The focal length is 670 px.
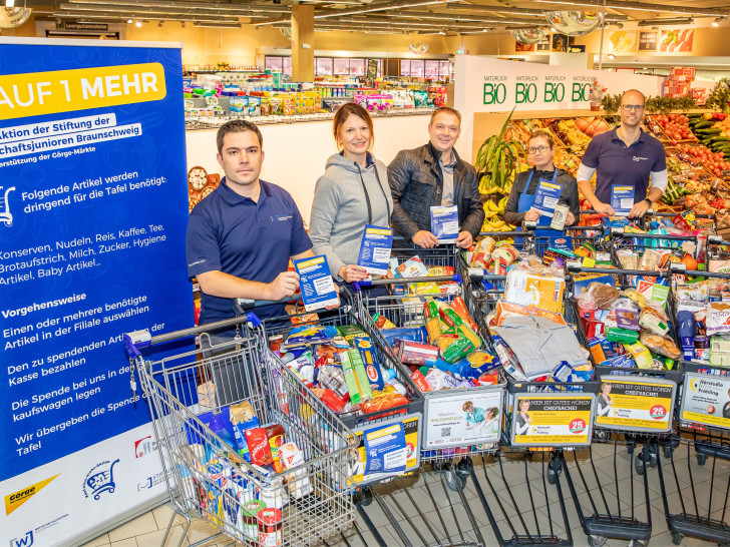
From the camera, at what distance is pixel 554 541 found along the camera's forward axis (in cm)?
300

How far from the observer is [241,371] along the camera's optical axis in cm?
283

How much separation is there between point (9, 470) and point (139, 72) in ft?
5.84

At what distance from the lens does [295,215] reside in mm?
3250

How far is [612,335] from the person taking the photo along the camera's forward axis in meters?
2.98

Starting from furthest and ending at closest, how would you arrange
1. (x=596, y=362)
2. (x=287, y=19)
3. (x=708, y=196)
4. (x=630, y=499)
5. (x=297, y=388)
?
(x=287, y=19), (x=708, y=196), (x=630, y=499), (x=596, y=362), (x=297, y=388)

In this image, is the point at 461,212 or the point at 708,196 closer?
the point at 461,212

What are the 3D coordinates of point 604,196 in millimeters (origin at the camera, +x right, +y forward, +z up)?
(1813, 5105, 582)

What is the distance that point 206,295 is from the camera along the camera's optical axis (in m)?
3.12

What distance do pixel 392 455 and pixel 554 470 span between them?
5.25ft

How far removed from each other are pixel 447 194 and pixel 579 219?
3.44 ft

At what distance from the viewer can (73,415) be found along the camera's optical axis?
2973 millimetres

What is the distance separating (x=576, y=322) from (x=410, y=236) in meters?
1.18

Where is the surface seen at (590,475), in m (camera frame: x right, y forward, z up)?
(1.29, 3.86, -1.16)

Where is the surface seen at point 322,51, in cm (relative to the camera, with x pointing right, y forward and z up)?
(-153, 2411, 795)

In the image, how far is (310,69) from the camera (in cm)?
1642

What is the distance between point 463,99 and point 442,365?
4128mm

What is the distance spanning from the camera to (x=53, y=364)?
2854mm

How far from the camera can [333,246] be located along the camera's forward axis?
362 centimetres

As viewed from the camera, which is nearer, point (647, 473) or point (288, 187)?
point (647, 473)

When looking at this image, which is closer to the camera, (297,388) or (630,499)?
(297,388)

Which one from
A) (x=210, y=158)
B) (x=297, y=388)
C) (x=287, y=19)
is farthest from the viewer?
(x=287, y=19)

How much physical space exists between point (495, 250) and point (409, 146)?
3.59 metres
